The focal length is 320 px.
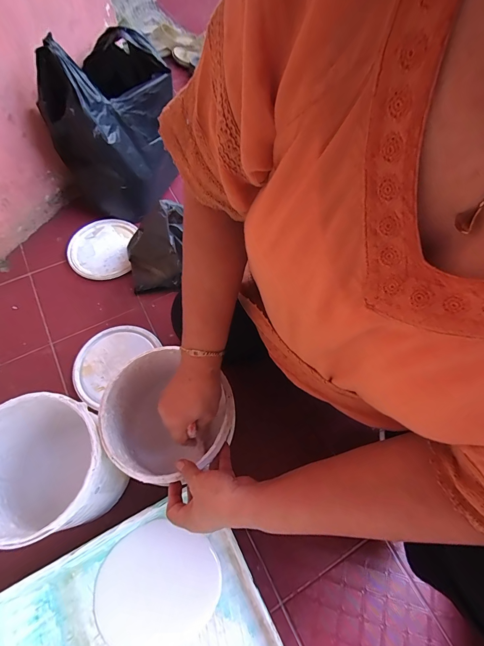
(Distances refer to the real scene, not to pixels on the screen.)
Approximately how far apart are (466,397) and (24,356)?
0.75 metres

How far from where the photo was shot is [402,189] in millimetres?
181

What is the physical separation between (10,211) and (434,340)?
87.8 centimetres

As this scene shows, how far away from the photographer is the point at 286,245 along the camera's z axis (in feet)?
0.78

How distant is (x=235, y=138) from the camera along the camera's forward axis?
243 mm

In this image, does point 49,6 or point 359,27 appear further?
point 49,6

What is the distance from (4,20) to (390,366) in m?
0.85

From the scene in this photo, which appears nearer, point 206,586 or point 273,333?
point 273,333

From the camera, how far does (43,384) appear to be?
2.086ft

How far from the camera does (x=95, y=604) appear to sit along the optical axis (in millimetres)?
473

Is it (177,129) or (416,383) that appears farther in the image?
(177,129)

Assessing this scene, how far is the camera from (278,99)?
18.9 cm

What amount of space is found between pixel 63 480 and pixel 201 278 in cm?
48.5

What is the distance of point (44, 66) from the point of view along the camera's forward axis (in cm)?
57.2

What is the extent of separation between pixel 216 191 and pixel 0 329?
2.045ft

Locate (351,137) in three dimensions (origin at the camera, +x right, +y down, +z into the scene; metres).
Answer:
(0.061, -0.104, 0.179)

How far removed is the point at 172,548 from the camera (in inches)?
20.14

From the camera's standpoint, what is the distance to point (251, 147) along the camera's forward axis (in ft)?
0.72

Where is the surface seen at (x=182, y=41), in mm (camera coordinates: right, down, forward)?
(-219, -1036, 1179)

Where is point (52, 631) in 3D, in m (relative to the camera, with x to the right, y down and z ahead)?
(-0.280, 0.456, 0.472)

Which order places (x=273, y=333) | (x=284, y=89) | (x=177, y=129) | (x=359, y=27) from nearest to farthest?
(x=359, y=27) < (x=284, y=89) < (x=177, y=129) < (x=273, y=333)

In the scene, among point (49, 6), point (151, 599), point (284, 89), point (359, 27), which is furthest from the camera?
point (49, 6)

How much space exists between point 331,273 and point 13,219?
32.03 inches
